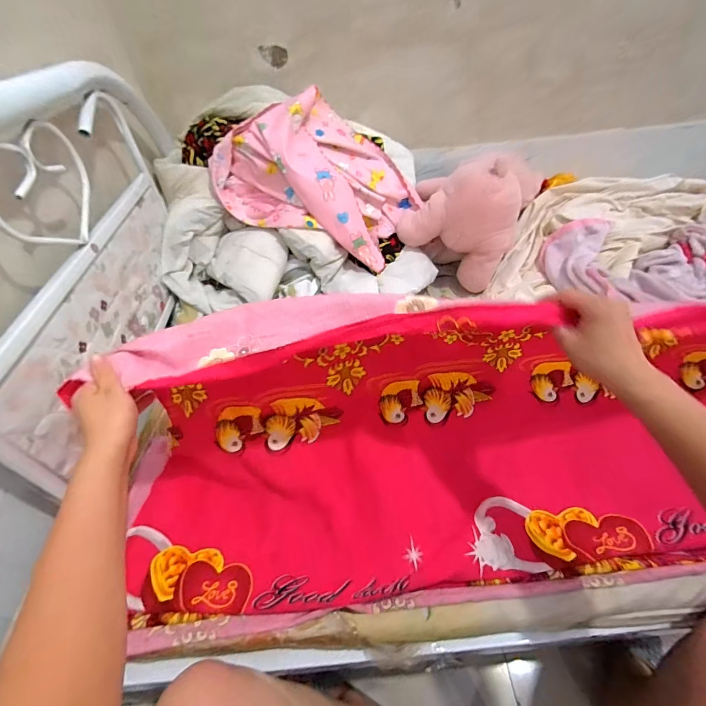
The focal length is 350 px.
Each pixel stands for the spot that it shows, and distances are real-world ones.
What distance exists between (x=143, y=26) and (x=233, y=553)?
1.307 meters

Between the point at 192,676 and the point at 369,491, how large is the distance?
320 mm

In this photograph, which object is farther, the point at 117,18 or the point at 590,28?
the point at 590,28

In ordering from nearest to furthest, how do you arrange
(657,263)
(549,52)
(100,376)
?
(100,376) < (657,263) < (549,52)

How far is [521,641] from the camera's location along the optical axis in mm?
508

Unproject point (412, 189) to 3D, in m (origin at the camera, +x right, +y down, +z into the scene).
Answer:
(0.178, -0.489, 1.048)

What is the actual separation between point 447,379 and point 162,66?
119.2 cm

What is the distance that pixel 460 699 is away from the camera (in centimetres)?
72.3

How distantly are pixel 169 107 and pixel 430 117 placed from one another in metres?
0.843

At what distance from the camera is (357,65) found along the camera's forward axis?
1.079 metres

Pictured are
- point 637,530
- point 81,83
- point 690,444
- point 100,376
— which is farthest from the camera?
point 81,83

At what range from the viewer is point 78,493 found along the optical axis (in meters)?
0.322

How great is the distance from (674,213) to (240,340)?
114.1cm

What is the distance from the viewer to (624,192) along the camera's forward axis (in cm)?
100.2

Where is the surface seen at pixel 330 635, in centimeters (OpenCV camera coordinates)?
(-3.2, 39.4, 48.9)

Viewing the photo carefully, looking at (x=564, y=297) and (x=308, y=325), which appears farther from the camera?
(x=308, y=325)

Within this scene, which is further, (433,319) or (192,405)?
(192,405)

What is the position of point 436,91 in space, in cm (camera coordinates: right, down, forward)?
(27.1, -85.2, 114.3)

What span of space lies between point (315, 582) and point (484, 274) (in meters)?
0.834

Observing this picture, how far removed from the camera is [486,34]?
40.28 inches

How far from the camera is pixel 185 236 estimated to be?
93.6cm

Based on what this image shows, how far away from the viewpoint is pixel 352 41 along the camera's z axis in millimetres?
1033

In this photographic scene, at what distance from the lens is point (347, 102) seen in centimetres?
114.1
